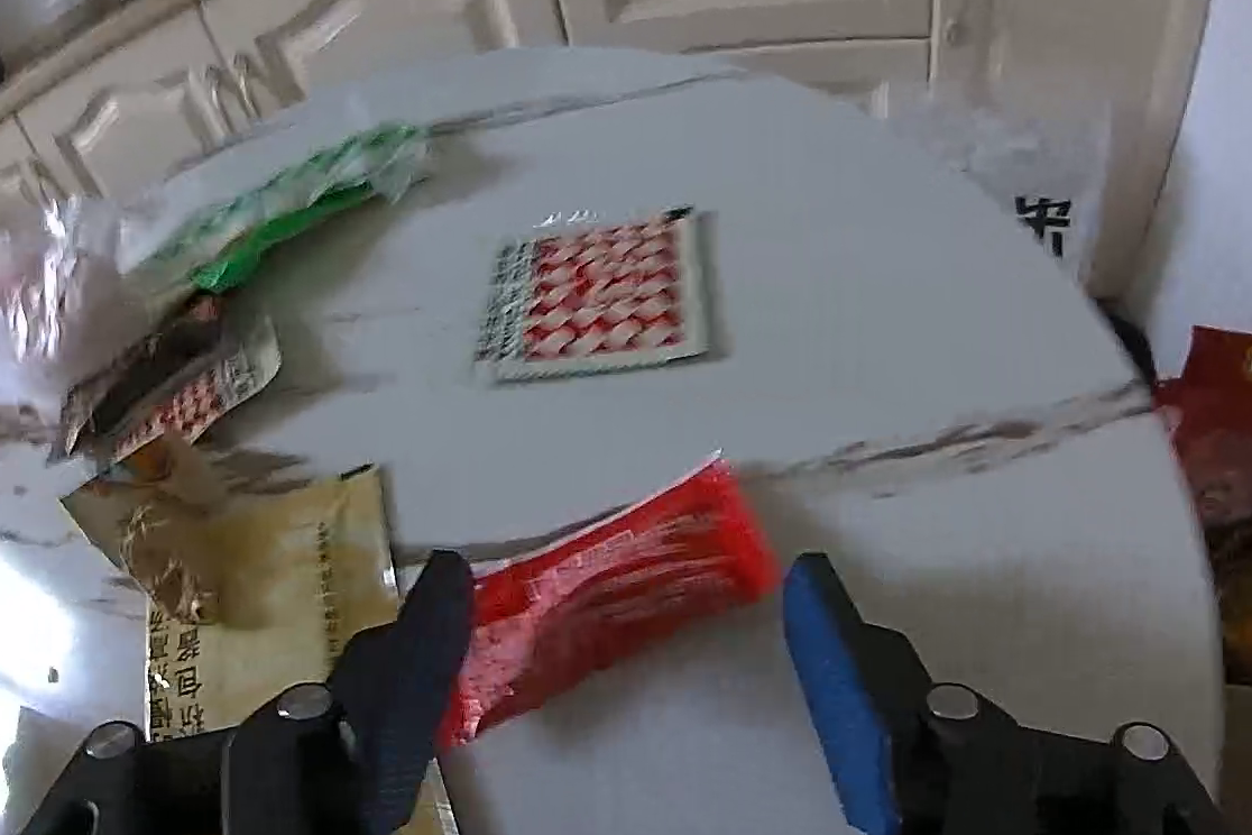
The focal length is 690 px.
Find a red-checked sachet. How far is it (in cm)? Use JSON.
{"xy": [597, 296], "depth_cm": 21.5}
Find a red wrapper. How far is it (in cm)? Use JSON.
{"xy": [618, 588], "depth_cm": 13.4}
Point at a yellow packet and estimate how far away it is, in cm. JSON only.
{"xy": [259, 624], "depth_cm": 15.4}
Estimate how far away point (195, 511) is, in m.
0.178
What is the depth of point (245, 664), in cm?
14.6
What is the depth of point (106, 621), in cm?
16.6
